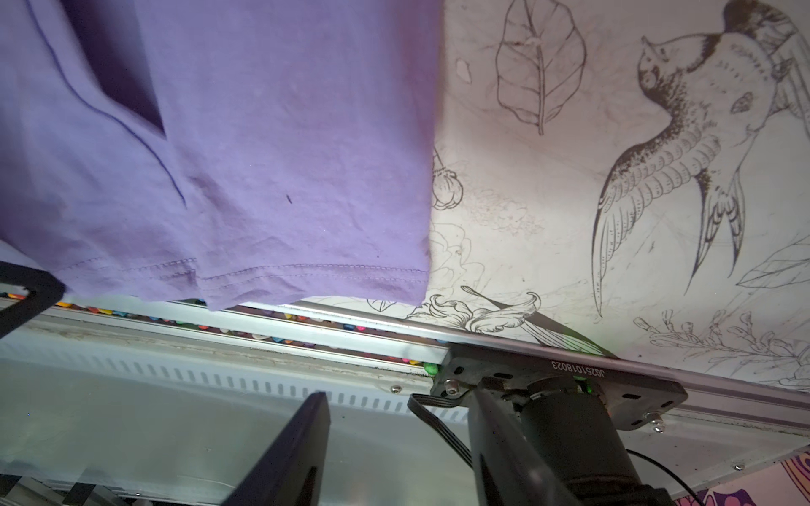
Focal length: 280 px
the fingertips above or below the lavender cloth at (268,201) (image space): below
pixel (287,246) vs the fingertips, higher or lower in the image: higher
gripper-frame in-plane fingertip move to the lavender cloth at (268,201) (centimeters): left by 7, up by 4
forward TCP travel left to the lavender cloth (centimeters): 8
